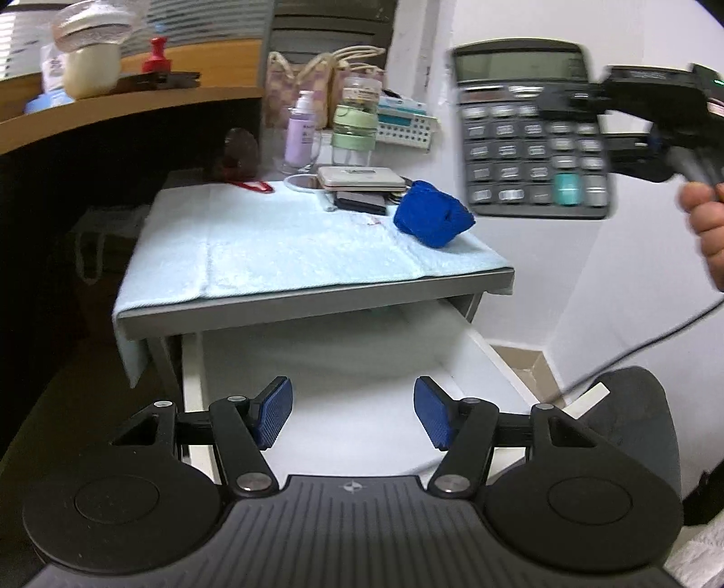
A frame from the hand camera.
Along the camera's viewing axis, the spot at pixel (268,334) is 17.3 inches out.
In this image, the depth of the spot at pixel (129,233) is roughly 28.2 inches.
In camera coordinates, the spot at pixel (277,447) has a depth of 12.1 inches.
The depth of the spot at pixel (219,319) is 9.7 inches.
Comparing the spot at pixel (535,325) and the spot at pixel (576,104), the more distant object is the spot at pixel (535,325).
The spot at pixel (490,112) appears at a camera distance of 7.9 inches.
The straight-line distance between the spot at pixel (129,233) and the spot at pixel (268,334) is 23.1 inches.
